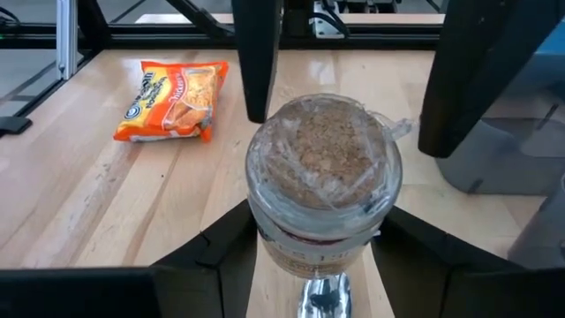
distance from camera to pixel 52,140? The z-distance from the camera to pixel 52,140 is 34.0 cm.
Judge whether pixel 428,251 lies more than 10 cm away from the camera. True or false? False.
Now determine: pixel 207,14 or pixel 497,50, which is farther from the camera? Of pixel 207,14 and pixel 497,50, the more distant from the viewpoint is pixel 207,14.
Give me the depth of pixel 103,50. Relative to the camera, pixel 103,50 sits at a depth of 51.7 cm.
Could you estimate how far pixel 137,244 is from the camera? From the lens, pixel 137,244 is about 24.1 cm away.
